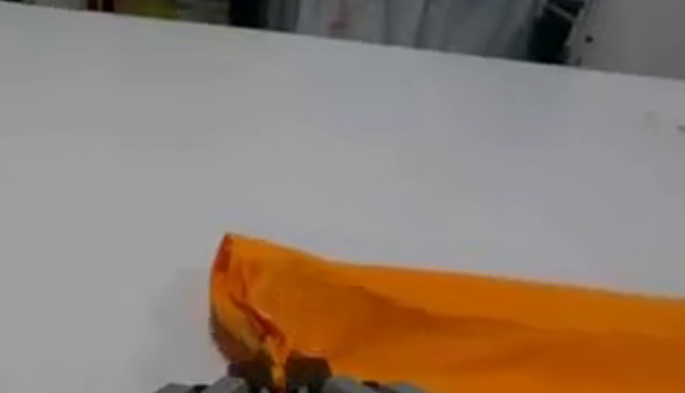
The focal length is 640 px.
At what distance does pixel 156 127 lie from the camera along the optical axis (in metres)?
0.424

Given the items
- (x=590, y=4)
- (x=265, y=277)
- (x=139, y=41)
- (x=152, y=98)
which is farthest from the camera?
(x=590, y=4)

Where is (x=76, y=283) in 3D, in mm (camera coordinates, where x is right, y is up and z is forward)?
(-120, -39, 273)

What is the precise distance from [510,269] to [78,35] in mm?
419

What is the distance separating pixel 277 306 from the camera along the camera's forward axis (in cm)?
27.2

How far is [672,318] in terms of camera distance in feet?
1.057

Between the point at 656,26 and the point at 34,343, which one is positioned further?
the point at 656,26

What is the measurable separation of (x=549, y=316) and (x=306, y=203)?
14.1 cm

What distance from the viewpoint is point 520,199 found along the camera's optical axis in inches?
16.95

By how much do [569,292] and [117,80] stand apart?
0.348 meters

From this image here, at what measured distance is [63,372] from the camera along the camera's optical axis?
228 millimetres

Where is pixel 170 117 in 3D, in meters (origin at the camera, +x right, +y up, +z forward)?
(-0.122, 0.055, 0.440)

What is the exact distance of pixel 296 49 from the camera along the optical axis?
24.39 inches

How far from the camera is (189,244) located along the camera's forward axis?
1.039 ft

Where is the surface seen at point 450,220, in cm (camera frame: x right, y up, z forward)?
(6.1, -1.5, 38.9)

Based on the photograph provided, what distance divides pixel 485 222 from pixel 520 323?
0.104 m

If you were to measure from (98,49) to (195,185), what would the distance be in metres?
0.236

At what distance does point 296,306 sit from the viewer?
0.277 meters

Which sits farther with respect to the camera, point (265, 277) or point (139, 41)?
point (139, 41)

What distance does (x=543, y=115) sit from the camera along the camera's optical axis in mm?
582

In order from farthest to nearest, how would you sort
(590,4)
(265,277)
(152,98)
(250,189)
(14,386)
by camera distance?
1. (590,4)
2. (152,98)
3. (250,189)
4. (265,277)
5. (14,386)

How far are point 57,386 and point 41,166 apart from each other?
0.172 metres
